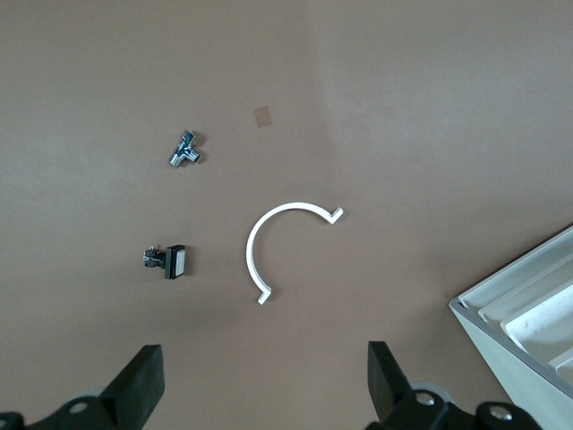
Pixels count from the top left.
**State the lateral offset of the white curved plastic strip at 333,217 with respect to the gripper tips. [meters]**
Roughly 0.078m right for the white curved plastic strip at 333,217.

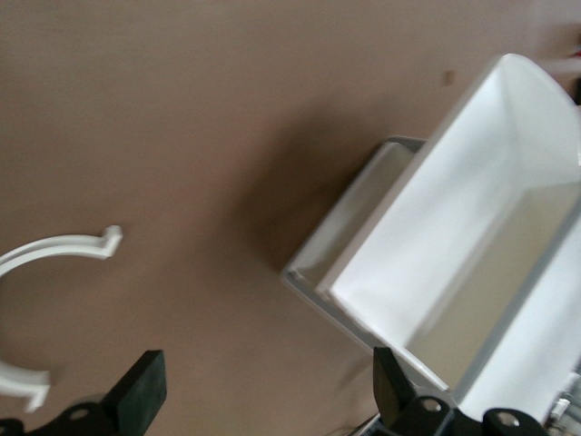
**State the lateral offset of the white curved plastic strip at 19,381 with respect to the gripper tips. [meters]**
Roughly 0.258m left for the white curved plastic strip at 19,381.

